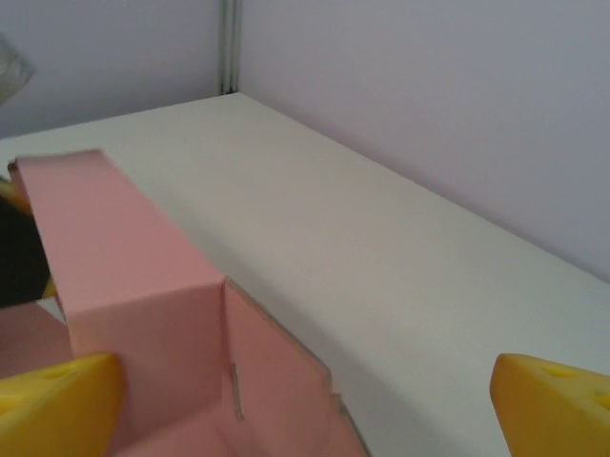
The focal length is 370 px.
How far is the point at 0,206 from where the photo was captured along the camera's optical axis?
6.58 inches

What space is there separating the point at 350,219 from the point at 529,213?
0.275 metres

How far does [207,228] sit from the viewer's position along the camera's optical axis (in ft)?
1.476

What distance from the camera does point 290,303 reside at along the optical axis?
1.249ft

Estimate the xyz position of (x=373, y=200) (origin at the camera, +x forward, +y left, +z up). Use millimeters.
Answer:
(554, -99, 41)

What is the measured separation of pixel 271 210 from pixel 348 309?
0.585 ft

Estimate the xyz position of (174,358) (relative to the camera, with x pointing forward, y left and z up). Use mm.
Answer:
(108, 39, -38)

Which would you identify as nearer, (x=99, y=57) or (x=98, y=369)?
(x=98, y=369)

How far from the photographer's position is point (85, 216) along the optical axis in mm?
128

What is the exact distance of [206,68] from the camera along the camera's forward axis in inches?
30.82

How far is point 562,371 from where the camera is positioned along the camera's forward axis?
3.18 inches

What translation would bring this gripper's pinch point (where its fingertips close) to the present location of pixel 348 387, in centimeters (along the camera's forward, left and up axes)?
(22.5, -3.5, -10.1)

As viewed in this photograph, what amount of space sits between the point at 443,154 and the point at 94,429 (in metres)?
0.605

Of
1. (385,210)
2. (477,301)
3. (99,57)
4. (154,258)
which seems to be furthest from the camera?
(99,57)

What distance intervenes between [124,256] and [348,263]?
1.143 feet

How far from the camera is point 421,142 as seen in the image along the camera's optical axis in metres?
0.616

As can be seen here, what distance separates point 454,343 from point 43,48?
70.7cm

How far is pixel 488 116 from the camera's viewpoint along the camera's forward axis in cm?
53.0

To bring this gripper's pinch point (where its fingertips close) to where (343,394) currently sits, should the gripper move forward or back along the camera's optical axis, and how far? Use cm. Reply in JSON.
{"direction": "forward", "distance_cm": 21.9}

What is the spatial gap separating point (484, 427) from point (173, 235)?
31.5cm

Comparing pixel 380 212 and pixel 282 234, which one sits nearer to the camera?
pixel 282 234

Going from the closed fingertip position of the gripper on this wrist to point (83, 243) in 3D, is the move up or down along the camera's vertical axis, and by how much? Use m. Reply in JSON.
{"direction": "up", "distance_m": 0.031}

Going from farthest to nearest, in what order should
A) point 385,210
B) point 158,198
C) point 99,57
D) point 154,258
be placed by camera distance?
point 99,57 > point 385,210 > point 158,198 > point 154,258

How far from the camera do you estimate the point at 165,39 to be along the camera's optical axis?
0.693 meters

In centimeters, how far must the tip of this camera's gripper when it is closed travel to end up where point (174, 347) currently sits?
4.1

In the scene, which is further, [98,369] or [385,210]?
[385,210]

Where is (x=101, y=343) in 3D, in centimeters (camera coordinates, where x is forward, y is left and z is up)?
(9.5, 5.3, -3.0)
